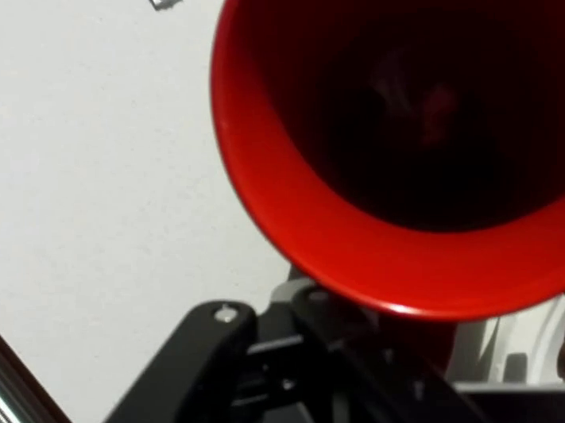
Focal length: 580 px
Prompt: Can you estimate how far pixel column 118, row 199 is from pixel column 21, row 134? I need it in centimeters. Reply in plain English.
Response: From pixel column 21, row 134 to pixel column 118, row 199 it is 4.7 centimeters.

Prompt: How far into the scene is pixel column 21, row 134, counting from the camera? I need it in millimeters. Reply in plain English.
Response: Along the camera's viewing axis, pixel column 21, row 134 is 249 millimeters out.

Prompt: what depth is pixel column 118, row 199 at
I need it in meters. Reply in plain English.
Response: Along the camera's viewing axis, pixel column 118, row 199 is 0.245 meters out.

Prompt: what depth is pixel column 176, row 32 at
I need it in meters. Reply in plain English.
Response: Pixel column 176, row 32 appears at a camera distance of 0.229 meters.

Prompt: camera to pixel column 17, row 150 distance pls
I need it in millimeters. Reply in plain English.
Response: Pixel column 17, row 150 has a depth from the camera of 251 millimeters.

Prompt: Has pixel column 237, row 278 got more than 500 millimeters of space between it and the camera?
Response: No

